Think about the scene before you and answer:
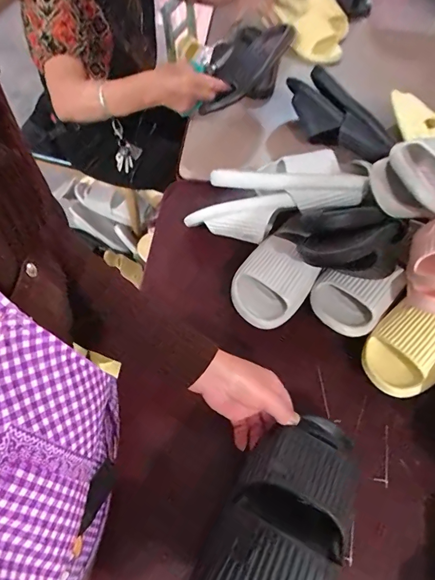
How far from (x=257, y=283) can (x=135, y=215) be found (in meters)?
0.965

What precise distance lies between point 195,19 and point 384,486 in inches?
74.69

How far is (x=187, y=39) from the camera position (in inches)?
63.20

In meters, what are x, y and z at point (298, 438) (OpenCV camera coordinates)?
(0.090, 0.165, 0.431)

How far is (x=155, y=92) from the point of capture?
702 millimetres

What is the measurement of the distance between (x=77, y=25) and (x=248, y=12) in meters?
0.420

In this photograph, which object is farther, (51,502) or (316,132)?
(316,132)

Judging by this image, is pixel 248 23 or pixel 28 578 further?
pixel 248 23

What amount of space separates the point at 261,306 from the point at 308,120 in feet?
1.415

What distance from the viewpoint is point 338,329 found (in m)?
0.530

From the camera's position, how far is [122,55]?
1.028 meters

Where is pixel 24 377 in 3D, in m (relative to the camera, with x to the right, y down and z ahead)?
(-0.105, 0.048, 0.211)

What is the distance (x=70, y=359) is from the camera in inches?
9.34

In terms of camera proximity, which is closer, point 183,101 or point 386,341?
point 386,341

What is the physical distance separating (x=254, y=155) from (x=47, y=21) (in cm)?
47.6

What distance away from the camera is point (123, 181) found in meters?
1.138

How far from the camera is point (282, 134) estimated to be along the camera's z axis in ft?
2.797

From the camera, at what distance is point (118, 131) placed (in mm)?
1066

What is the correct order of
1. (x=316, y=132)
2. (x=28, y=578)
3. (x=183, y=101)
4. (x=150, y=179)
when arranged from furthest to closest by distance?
(x=150, y=179)
(x=316, y=132)
(x=183, y=101)
(x=28, y=578)

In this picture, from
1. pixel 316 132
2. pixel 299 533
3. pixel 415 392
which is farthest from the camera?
pixel 316 132

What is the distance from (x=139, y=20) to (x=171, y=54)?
27.61 inches

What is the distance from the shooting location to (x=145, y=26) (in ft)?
3.393

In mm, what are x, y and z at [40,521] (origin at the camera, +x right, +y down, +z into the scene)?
(-96, 126, 212)
